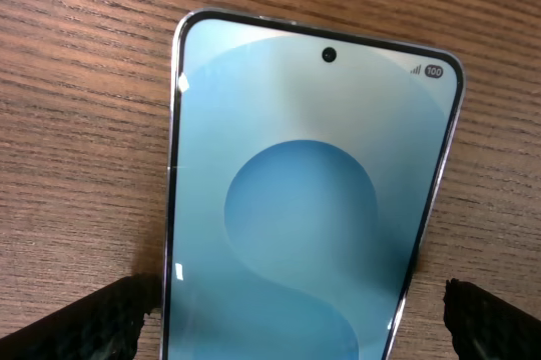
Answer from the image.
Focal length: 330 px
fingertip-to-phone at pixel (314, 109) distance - 0.054 m
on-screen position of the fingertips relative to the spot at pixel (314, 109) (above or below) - below
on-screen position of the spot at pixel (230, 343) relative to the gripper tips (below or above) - below
